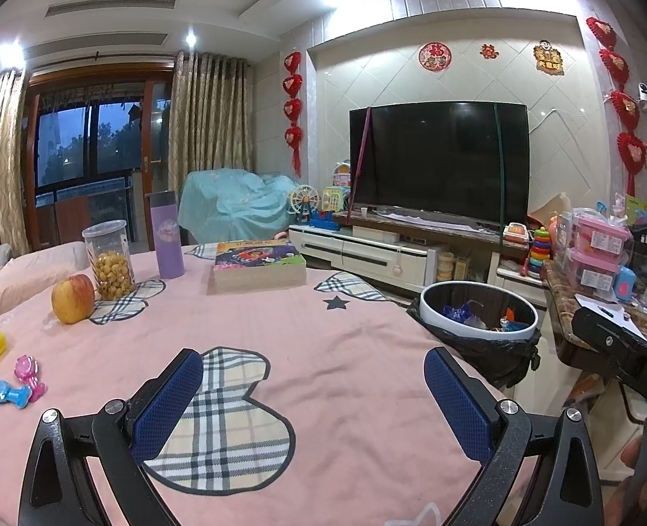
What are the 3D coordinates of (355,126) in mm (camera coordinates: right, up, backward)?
(223, 927, -1677)

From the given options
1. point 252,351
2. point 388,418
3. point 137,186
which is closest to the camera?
point 388,418

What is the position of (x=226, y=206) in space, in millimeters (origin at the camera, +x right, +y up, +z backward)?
(-753, 447, -1992)

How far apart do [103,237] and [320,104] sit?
2179 millimetres

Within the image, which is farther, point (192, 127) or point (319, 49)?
point (192, 127)

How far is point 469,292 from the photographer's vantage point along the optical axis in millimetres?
448

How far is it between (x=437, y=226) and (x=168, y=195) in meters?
1.32

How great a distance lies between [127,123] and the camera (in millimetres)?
2582

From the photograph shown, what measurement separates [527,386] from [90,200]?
4378 mm

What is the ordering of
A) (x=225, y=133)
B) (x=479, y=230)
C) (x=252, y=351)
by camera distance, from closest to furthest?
(x=252, y=351), (x=479, y=230), (x=225, y=133)

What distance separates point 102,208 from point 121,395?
3846 millimetres

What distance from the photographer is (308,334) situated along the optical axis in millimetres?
346

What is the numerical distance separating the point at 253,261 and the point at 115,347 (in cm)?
29.7

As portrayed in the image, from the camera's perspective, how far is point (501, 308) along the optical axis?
40.8 cm

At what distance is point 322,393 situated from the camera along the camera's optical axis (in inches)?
9.49

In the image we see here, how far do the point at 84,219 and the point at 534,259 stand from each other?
14.537ft

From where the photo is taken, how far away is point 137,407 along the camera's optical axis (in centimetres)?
5.8

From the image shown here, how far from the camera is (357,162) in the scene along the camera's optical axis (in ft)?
5.60

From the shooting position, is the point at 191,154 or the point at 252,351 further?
the point at 191,154

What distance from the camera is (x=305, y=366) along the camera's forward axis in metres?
0.28

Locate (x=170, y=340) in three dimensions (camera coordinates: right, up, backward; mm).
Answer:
(-202, -101, -308)

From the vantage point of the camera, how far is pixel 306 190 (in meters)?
2.08
